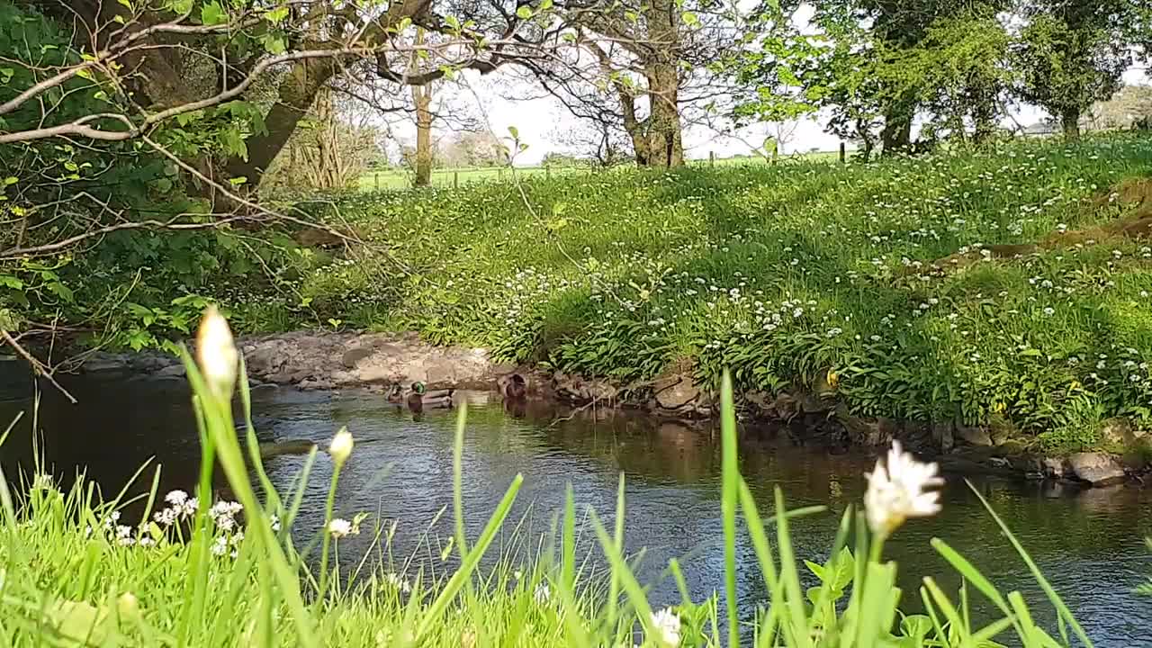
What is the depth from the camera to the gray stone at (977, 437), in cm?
741.4
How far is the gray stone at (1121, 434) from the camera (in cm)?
693.0
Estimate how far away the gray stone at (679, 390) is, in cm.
918.8
